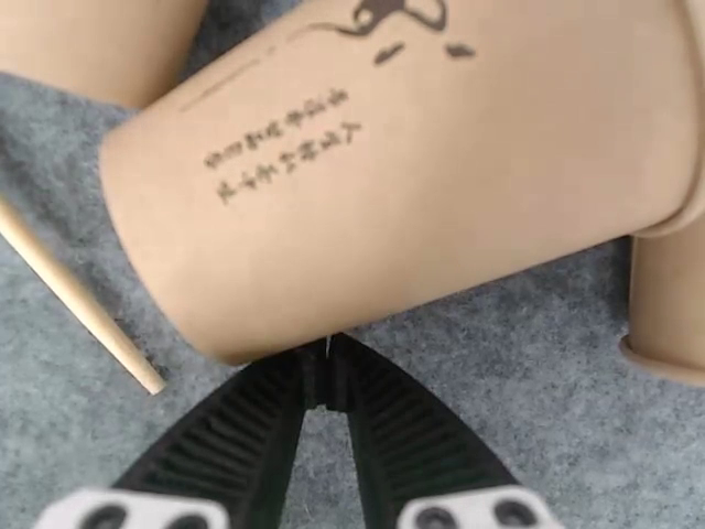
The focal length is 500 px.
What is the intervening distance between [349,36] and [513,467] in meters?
0.130

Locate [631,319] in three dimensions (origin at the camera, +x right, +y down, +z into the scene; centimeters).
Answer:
(7.0, 1.5, 12.5)

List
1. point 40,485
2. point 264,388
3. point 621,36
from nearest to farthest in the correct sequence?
point 621,36
point 264,388
point 40,485

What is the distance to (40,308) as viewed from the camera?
127 millimetres

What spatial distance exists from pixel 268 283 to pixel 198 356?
0.181 feet

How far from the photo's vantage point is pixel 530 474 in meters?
0.149

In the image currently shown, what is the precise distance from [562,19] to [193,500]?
86 mm

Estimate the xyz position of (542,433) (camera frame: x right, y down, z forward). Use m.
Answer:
(0.057, 0.051, 0.147)

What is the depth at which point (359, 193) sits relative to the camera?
0.079 m

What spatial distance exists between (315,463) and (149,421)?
46mm

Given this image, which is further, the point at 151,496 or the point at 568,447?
the point at 568,447

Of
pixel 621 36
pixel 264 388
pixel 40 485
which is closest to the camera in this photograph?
pixel 621 36

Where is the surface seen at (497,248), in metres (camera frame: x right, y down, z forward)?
(0.025, -0.002, 0.083)

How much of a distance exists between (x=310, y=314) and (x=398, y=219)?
0.027 meters

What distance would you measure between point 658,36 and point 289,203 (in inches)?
2.30

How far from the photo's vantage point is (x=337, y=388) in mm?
113

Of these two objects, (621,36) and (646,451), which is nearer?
(621,36)

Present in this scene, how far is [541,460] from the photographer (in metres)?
0.148

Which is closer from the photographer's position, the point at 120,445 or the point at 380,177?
the point at 380,177

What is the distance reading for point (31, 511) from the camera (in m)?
0.132

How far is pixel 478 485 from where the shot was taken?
0.262ft

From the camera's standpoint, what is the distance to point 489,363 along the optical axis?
142 mm

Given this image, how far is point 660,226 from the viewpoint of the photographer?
0.287ft
